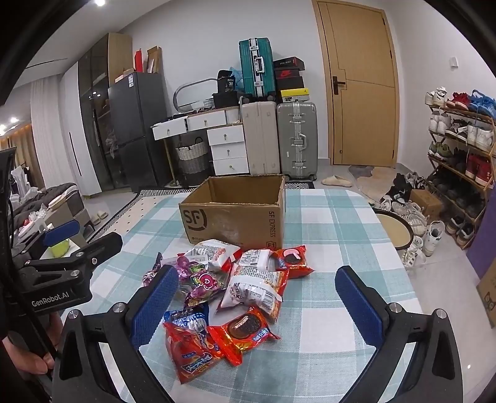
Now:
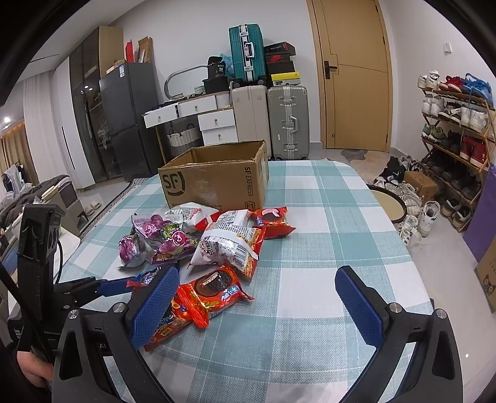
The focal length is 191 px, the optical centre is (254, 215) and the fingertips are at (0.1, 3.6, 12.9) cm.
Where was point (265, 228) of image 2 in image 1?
[288, 271]
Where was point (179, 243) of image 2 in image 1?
[207, 286]
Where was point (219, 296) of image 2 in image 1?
[251, 338]
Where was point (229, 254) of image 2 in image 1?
[258, 299]
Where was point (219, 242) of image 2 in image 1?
[249, 289]
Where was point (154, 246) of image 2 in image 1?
[184, 289]
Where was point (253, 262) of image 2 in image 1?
[278, 304]
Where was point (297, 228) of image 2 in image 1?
[315, 269]
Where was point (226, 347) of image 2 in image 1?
[256, 379]
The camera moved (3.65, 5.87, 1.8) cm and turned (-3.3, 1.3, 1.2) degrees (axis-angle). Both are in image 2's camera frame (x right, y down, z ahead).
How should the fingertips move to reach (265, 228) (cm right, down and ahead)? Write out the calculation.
Same point in image 1: (288, 271)
Lens distortion: too large to triangulate
Depth by eye ≈ 31.9 cm
Right of the camera = (x - centre x) × depth / focal length = (265 - 254) × 31.9 / 191 = 1.8 cm
Down from the camera = (y - centre y) × depth / focal length = (228 - 215) × 31.9 / 191 = 2.2 cm
From the fingertips = (right, down, depth) - fingertips = (1.8, 2.2, 31.9) - (0.1, 3.6, 12.9) = (1.7, -1.4, 19.0) cm
Would closing now pinch that exact spot? no
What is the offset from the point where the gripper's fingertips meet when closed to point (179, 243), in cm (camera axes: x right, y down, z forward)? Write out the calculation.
Same point in image 1: (207, 286)
Lens distortion: too large to triangulate
Depth by eye ≈ 27.3 cm
Right of the camera ≈ -11.5 cm
Down from the camera ≈ 4.2 cm
From the fingertips = (right, down, depth) - fingertips = (-11.5, 4.2, 27.3) - (0.1, 3.6, 12.9) = (-11.6, 0.6, 14.4) cm
Would closing now pinch that exact spot? no
